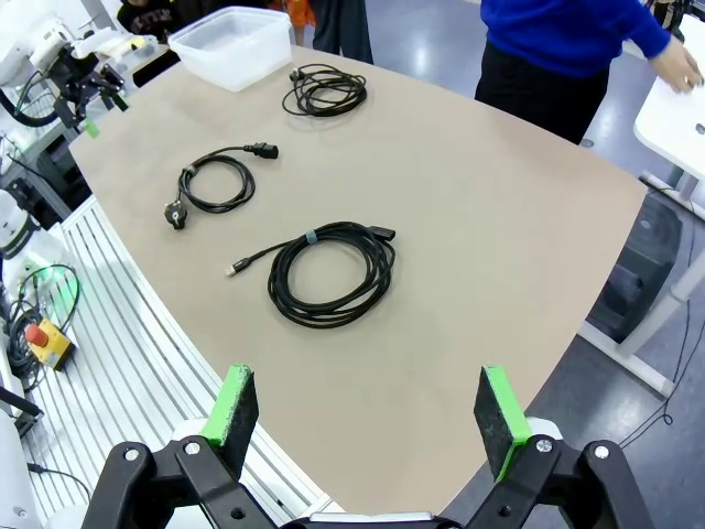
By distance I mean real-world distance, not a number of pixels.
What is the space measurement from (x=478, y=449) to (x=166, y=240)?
521 millimetres

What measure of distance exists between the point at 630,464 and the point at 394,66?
2521mm

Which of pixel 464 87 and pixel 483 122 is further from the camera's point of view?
pixel 464 87

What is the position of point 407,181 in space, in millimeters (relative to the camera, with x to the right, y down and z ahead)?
(74, -130, 554)

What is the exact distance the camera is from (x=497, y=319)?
0.420 m

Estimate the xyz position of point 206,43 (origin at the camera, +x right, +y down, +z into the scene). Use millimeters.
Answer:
(-407, -627, 913)

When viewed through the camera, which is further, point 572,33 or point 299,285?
point 572,33

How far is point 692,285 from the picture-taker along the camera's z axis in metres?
0.737

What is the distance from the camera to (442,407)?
0.379 m

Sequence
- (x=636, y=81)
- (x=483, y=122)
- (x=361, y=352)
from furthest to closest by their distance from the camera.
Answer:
1. (x=636, y=81)
2. (x=483, y=122)
3. (x=361, y=352)

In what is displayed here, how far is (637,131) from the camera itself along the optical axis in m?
0.568

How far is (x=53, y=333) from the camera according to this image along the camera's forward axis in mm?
633

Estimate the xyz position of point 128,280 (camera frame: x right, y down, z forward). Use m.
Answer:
(-0.476, 0.016, 0.746)

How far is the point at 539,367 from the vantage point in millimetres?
380

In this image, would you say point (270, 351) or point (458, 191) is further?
point (458, 191)

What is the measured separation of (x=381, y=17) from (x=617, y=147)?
7.414ft

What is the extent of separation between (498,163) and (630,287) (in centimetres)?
85.3

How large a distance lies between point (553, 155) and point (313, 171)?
1.222ft

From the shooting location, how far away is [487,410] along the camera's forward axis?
0.420 ft

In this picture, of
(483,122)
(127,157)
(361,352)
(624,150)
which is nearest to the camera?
(361,352)

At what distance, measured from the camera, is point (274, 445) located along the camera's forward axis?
524 millimetres

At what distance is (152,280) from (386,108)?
0.480 meters

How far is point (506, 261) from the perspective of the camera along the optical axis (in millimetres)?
456
